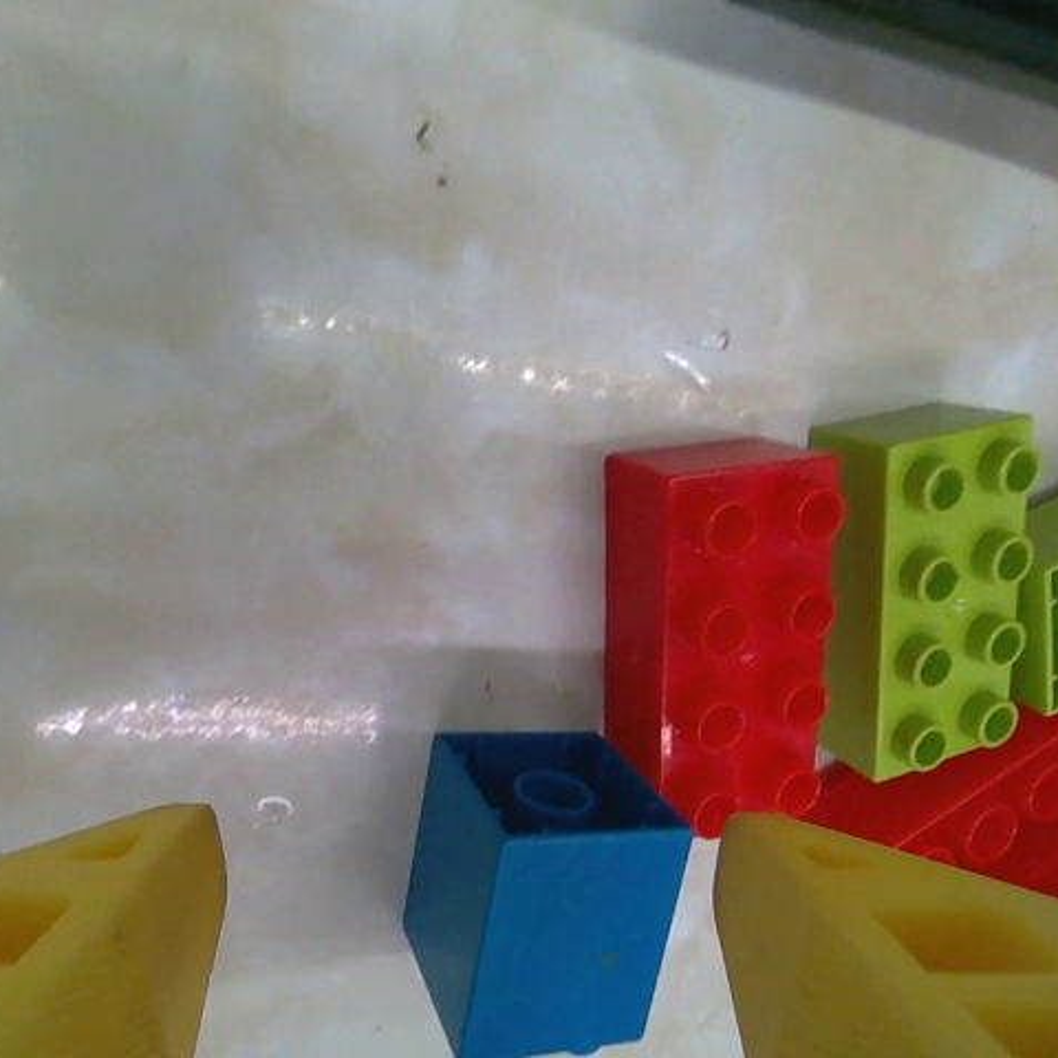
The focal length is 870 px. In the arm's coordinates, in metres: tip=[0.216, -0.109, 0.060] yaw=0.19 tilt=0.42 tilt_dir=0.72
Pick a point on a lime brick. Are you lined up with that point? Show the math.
Lime brick: pixel (931, 585)
Spot straight below the gripper: (358, 680)
Error right in the image ≈ 0.096 m
Error up in the image ≈ 0.012 m
Image right, in the arm's axes = (cos(yaw), sin(yaw)) = (cos(0.19), sin(0.19)) = (0.982, 0.189)
Image up, in the arm's axes = (-sin(yaw), cos(yaw)) = (-0.189, 0.982)
Move = error right * image right + error up * image up = 0.096 * (0.982, 0.189) + 0.012 * (-0.189, 0.982) = (0.092, 0.030) m
Goal = tip + move = (0.216, -0.109) + (0.092, 0.030) = (0.308, -0.079) m
Distance to move = sqrt(0.092^2 + 0.030^2) = 0.097 m
Lined up (within 0.02 m)? 0.097 >= 0.02, so no
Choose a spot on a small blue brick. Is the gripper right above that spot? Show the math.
Small blue brick: pixel (545, 893)
Spot straight below the gripper: (358, 680)
Error right in the image ≈ 0.019 m
Error up in the image ≈ -0.023 m
Image right, in the arm's axes = (cos(yaw), sin(yaw)) = (cos(0.19), sin(0.19)) = (0.982, 0.189)
Image up, in the arm's axes = (-sin(yaw), cos(yaw)) = (-0.189, 0.982)
Move = error right * image right + error up * image up = 0.019 * (0.982, 0.189) + (-0.023) * (-0.189, 0.982) = (0.023, -0.019) m
Goal = tip + move = (0.216, -0.109) + (0.023, -0.019) = (0.239, -0.128) m
Distance to move = sqrt(0.023^2 + (-0.019)^2) = 0.030 m
Lined up (within 0.02 m)? 0.030 >= 0.02, so no
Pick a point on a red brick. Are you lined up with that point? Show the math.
Red brick: pixel (721, 629)
Spot straight below the gripper: (358, 680)
Error right in the image ≈ 0.054 m
Error up in the image ≈ 0.009 m
Image right, in the arm's axes = (cos(yaw), sin(yaw)) = (cos(0.19), sin(0.19)) = (0.982, 0.189)
Image up, in the arm's axes = (-sin(yaw), cos(yaw)) = (-0.189, 0.982)
Move = error right * image right + error up * image up = 0.054 * (0.982, 0.189) + 0.009 * (-0.189, 0.982) = (0.051, 0.019) m
Goal = tip + move = (0.216, -0.109) + (0.051, 0.019) = (0.267, -0.090) m
Distance to move = sqrt(0.051^2 + 0.019^2) = 0.054 m
Lined up (within 0.02 m)? 0.054 >= 0.02, so no
